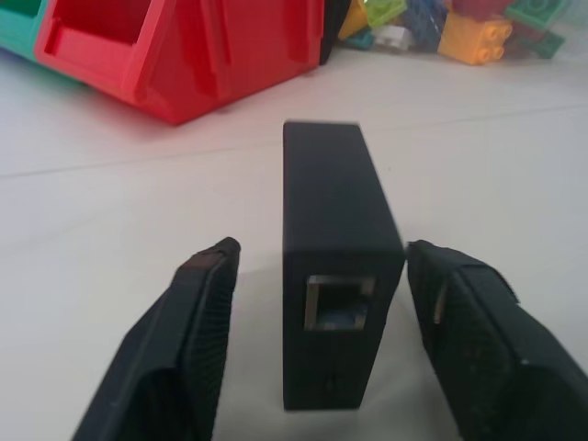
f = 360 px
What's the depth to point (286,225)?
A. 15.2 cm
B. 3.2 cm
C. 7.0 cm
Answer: C
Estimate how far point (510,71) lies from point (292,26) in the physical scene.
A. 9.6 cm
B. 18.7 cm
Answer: B
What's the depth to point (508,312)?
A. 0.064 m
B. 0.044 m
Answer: A
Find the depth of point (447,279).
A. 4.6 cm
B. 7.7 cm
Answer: B
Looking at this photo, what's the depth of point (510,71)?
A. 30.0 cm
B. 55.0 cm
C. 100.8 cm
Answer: A
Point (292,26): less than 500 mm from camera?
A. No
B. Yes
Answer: B
